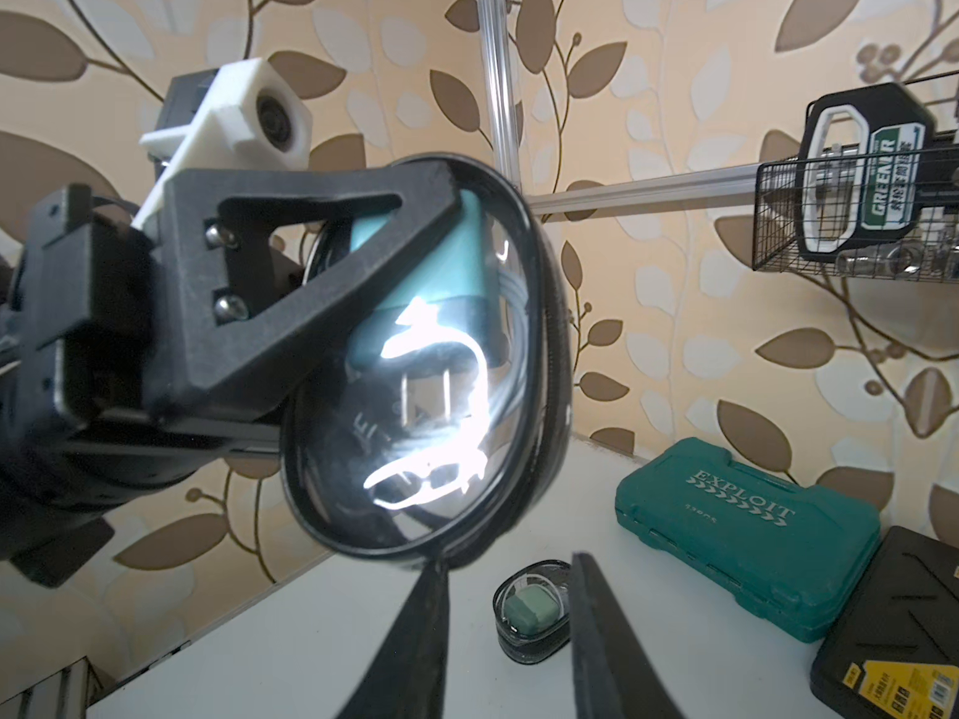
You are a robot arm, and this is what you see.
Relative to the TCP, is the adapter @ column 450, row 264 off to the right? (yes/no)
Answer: no
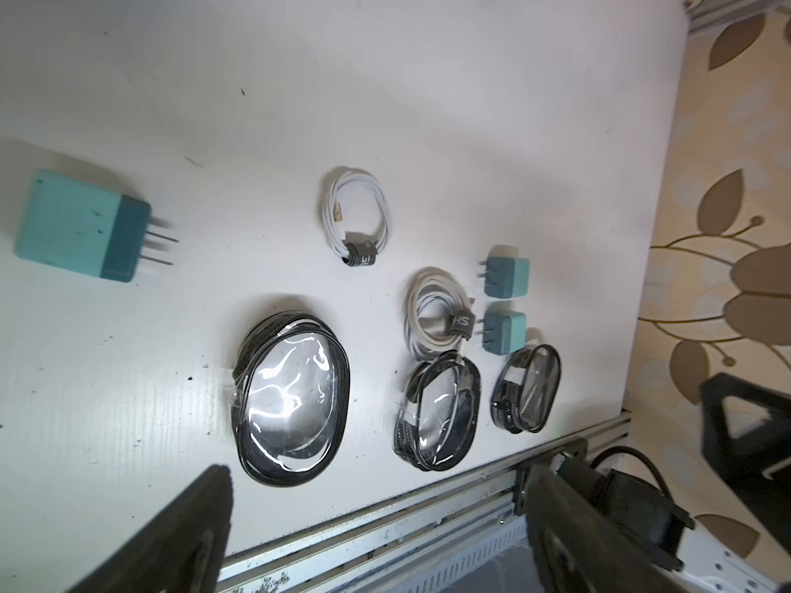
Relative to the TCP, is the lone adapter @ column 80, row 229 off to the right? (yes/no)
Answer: no
